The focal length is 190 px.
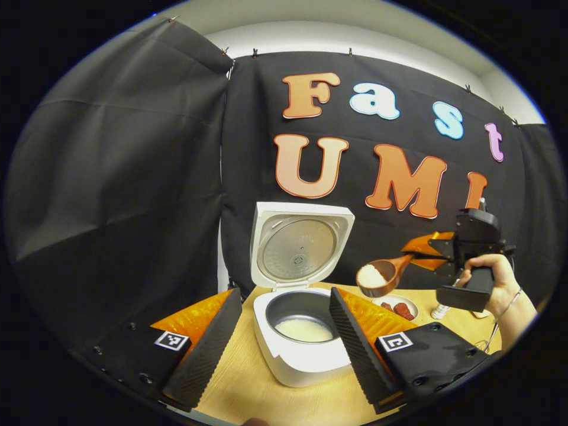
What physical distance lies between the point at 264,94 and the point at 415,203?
3.050 ft

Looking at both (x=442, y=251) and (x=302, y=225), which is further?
(x=302, y=225)

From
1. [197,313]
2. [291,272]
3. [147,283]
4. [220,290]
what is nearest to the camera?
[197,313]

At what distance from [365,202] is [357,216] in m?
0.077

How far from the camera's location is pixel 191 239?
755 millimetres

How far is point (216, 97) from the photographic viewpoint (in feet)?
2.422

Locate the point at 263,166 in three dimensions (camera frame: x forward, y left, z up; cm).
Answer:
(88.1, 9.8, 25.3)

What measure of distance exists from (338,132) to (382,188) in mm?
326

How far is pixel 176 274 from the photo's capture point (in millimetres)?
667

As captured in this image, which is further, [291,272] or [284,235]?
[291,272]

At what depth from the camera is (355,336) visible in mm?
78

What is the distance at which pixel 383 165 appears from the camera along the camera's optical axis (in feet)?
2.259

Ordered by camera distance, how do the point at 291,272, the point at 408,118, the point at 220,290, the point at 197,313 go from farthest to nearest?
the point at 220,290
the point at 408,118
the point at 291,272
the point at 197,313

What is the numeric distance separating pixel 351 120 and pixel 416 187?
43.0 cm

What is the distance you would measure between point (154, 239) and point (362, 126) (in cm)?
96.5

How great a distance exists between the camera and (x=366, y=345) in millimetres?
65

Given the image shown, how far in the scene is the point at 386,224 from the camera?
2.416 feet

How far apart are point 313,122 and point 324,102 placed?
0.128 meters

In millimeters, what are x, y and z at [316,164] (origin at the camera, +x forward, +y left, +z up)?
(780, -138, 235)

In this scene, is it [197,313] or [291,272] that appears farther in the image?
[291,272]

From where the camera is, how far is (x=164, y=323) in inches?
3.14

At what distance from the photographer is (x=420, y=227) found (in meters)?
0.691

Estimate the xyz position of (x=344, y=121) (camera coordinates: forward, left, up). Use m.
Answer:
(0.704, -0.262, 0.452)
